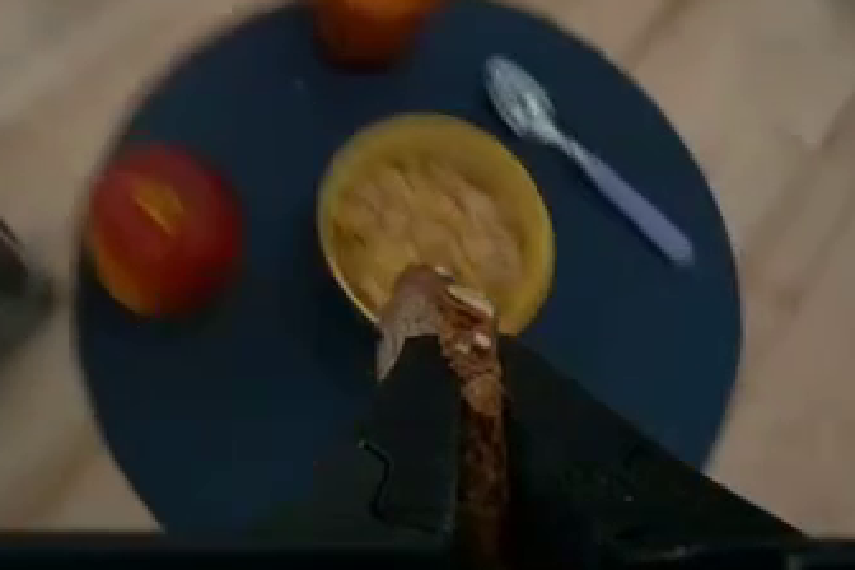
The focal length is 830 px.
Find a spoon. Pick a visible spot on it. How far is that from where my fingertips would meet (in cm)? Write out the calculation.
Where the fingertips would meet: at (476, 378), depth ≈ 11.0 cm
Spoon: at (522, 100), depth ≈ 51.1 cm
Ahead = object depth − fingertip depth = 51.1 − 11.0 = 40.1 cm
Right of the fingertips ≈ 6.6 cm
Down from the fingertips ≈ -10.2 cm
Total distance = √(ahead² + right² + down²) = √(40.1² + 6.6² + (-10.2)²) = 41.9 cm
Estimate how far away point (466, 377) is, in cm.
9.2
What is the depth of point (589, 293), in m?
0.49
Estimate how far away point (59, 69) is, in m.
0.46
